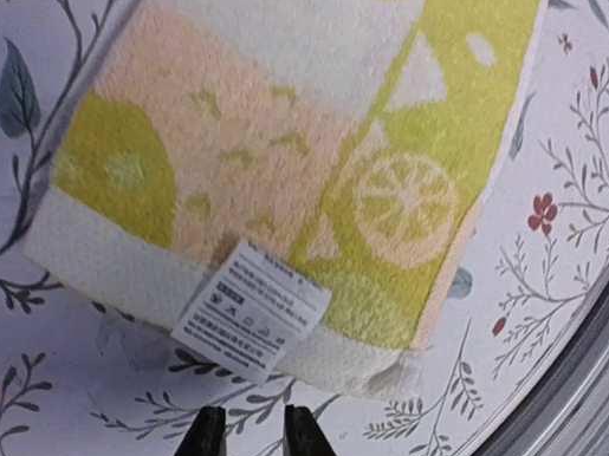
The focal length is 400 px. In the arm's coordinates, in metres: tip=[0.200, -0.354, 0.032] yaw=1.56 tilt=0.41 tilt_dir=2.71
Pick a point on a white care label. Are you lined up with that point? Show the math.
White care label: at (264, 319)
Spot straight below the gripper: (241, 381)
Gap right in the picture ≈ 0.006 m
Gap up in the picture ≈ 0.022 m
Picture right, in the arm's axes = (cos(yaw), sin(yaw)) = (cos(1.56), sin(1.56)) = (0.011, 1.000)
Picture up, in the arm's axes = (-sin(yaw), cos(yaw)) = (-1.000, 0.011)
Move = gap right * picture right + gap up * picture up = 0.006 * (0.011, 1.000) + 0.022 * (-1.000, 0.011) = (-0.022, 0.006) m
Goal = tip + move = (0.200, -0.354) + (-0.022, 0.006) = (0.178, -0.348) m
Length of the move = sqrt((-0.022)^2 + 0.006^2) = 0.023 m
Lined up (within 0.02 m)? 0.023 >= 0.02, so no
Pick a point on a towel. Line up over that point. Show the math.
Towel: at (306, 99)
Spot straight below the gripper: (241, 381)
Gap right in the picture ≈ 0.018 m
Gap up in the picture ≈ 0.084 m
Picture right, in the arm's axes = (cos(yaw), sin(yaw)) = (cos(1.56), sin(1.56)) = (0.011, 1.000)
Picture up, in the arm's axes = (-sin(yaw), cos(yaw)) = (-1.000, 0.011)
Move = gap right * picture right + gap up * picture up = 0.018 * (0.011, 1.000) + 0.084 * (-1.000, 0.011) = (-0.084, 0.019) m
Goal = tip + move = (0.200, -0.354) + (-0.084, 0.019) = (0.116, -0.335) m
Length of the move = sqrt((-0.084)^2 + 0.019^2) = 0.086 m
Lined up before the move (within 0.02 m)? 0.086 >= 0.02, so no
